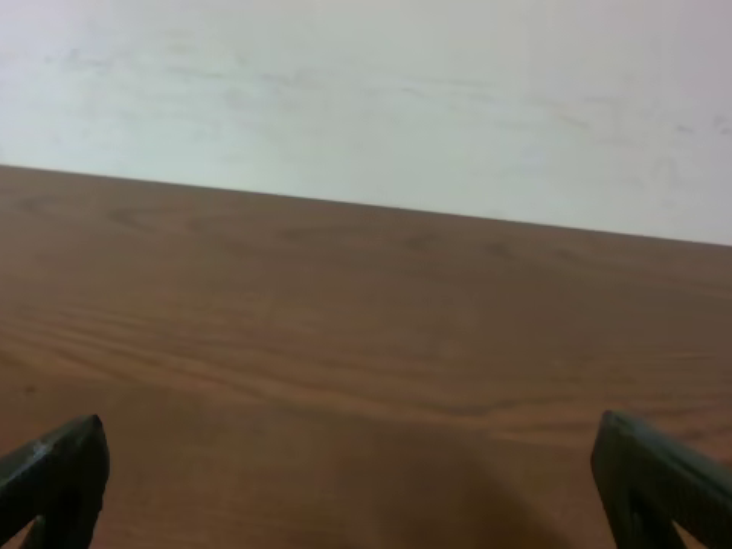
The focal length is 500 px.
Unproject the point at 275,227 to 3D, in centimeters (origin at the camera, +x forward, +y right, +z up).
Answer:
(54.1, -10.0, 5.1)

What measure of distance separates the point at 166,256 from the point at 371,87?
0.283 m

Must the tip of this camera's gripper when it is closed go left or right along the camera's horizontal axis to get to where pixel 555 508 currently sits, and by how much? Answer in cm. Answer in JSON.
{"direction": "right", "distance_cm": 10.9}

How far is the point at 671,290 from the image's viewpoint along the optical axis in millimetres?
496

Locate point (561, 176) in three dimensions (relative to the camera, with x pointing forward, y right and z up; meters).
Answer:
(0.573, 0.223, 0.113)

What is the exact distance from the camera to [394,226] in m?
0.566

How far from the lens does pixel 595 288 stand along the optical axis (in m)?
0.486

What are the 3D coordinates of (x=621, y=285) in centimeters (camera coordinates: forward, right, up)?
(49.6, 25.1, -1.1)

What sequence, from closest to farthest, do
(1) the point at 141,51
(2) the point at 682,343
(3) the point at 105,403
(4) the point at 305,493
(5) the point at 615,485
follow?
(5) the point at 615,485, (4) the point at 305,493, (3) the point at 105,403, (2) the point at 682,343, (1) the point at 141,51

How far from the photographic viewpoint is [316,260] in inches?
19.25

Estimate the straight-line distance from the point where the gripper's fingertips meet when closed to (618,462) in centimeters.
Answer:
4.9

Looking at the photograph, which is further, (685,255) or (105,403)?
(685,255)

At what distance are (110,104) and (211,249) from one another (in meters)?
0.257

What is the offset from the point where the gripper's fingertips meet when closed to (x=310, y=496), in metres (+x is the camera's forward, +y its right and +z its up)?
(0.174, -0.027, -0.087)

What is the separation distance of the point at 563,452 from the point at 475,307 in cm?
15.6

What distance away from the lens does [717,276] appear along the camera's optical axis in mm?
530

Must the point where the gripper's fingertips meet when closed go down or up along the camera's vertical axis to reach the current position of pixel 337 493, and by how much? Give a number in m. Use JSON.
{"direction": "down", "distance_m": 0.086}

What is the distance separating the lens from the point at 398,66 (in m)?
0.530

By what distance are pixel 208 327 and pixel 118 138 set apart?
0.358 meters

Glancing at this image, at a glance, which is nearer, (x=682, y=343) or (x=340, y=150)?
(x=682, y=343)

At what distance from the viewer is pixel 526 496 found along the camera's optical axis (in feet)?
0.925

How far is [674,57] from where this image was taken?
502mm

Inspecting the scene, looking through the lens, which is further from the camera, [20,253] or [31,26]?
[31,26]

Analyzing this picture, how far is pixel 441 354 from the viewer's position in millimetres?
381

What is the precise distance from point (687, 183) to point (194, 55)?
0.570 meters

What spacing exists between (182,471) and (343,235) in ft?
1.033

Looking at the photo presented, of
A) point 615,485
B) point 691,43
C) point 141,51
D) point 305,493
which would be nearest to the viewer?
point 615,485
